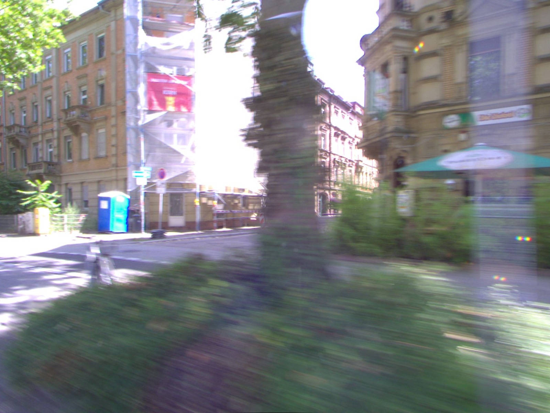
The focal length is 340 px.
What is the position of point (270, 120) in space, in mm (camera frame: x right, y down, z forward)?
(-39, -781, 3198)

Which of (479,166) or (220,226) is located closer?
(479,166)

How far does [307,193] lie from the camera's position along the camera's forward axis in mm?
3076

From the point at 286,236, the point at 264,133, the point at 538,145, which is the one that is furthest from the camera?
the point at 538,145

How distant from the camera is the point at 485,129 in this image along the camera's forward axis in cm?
1245

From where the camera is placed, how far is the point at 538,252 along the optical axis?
7049mm

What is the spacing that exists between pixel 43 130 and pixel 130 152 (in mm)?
15271

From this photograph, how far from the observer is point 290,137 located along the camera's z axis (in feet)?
10.00

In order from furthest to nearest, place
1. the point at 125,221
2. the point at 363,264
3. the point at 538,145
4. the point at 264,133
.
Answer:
the point at 125,221 > the point at 538,145 > the point at 363,264 > the point at 264,133

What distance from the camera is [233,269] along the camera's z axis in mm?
8184

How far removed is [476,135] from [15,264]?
15384 mm

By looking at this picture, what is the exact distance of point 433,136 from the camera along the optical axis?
1322 cm

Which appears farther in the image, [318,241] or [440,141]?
[440,141]

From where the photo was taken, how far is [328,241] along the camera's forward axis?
3.12m

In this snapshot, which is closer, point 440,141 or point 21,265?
point 21,265

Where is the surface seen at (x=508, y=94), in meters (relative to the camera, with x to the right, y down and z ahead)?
(1.04, -0.47, 1.51)

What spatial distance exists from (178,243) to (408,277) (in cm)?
1126

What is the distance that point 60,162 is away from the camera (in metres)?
27.8

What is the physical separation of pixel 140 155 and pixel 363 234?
18.0 metres

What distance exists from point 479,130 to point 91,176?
82.9 feet

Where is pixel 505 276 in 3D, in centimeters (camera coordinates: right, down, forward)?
(474, 139, 696)

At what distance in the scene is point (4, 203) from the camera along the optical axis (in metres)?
20.0

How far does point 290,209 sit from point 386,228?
6284 mm
